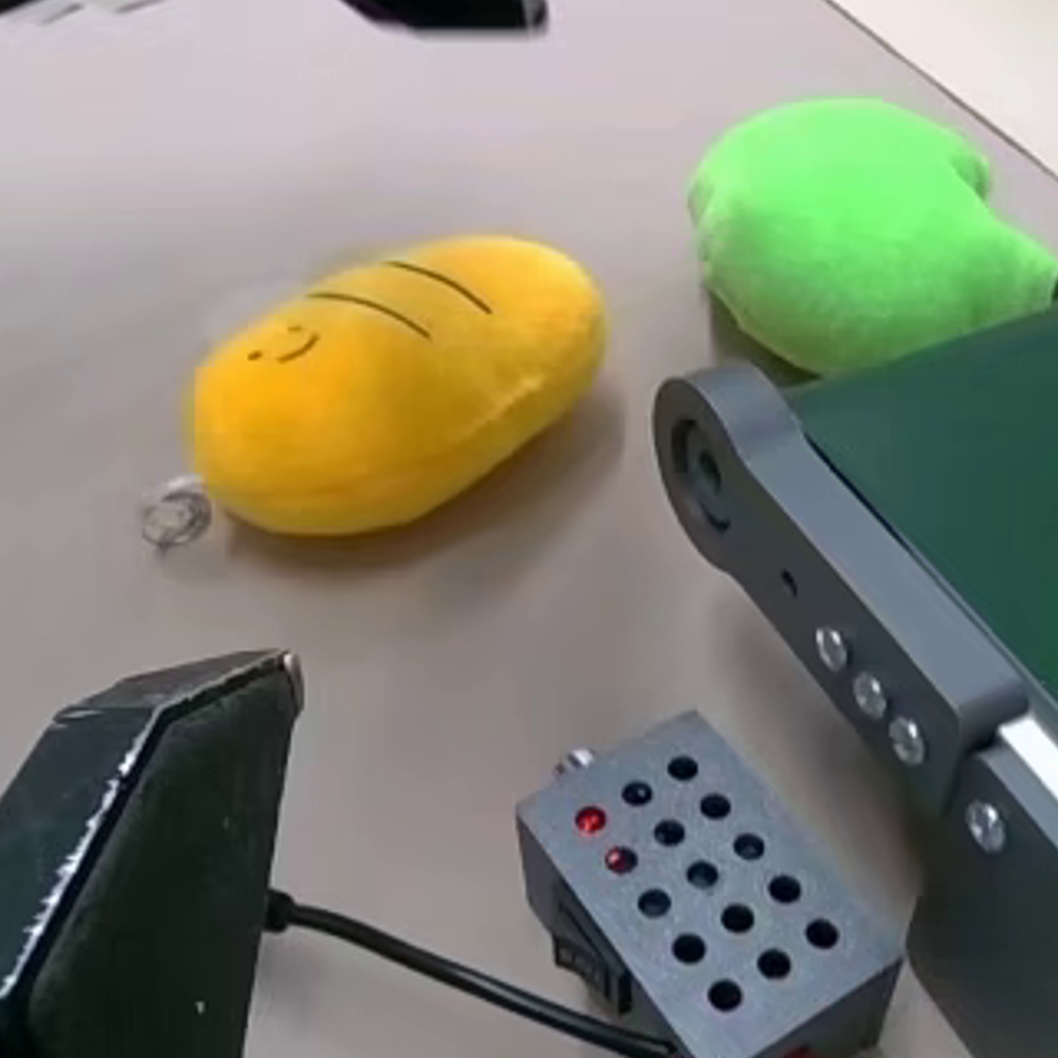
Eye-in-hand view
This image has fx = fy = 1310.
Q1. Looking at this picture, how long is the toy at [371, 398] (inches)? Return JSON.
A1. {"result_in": 4.2}

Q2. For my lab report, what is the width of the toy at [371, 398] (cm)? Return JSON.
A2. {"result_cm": 6.2}

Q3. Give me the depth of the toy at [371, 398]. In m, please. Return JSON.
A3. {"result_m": 0.292}

